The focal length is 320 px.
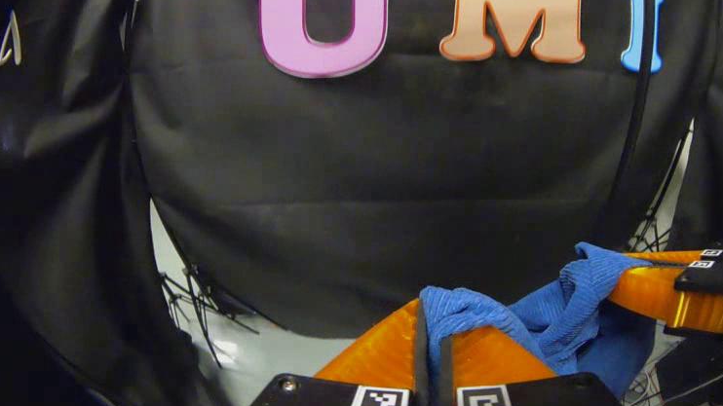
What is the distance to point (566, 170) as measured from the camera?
1.992 ft

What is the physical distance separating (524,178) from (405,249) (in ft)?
1.149

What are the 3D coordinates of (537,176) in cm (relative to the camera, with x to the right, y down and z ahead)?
(39.6, -6.1, 62.1)

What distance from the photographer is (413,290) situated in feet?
2.846

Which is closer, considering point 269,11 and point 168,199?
point 269,11

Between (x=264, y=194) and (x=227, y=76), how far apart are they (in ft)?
0.993

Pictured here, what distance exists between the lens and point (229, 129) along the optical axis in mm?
612

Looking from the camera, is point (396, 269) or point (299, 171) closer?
point (299, 171)

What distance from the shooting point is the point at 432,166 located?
62.3cm

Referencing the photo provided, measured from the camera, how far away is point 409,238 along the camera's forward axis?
74.6cm

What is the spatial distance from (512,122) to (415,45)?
0.858 feet

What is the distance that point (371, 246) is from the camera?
0.768 metres

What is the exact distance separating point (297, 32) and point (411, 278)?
73.4cm

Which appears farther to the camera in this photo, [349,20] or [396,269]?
[396,269]

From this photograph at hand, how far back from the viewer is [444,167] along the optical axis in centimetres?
62.4

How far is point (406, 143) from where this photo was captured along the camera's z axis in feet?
1.959

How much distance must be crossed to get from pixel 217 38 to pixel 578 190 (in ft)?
2.976

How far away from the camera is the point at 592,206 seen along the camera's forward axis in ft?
2.070

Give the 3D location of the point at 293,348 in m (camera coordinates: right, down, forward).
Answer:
(-0.320, 0.698, 1.181)

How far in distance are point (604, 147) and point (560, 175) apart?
14.1 centimetres

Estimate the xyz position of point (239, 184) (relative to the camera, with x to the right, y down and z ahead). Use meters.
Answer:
(-0.286, -0.040, 0.686)
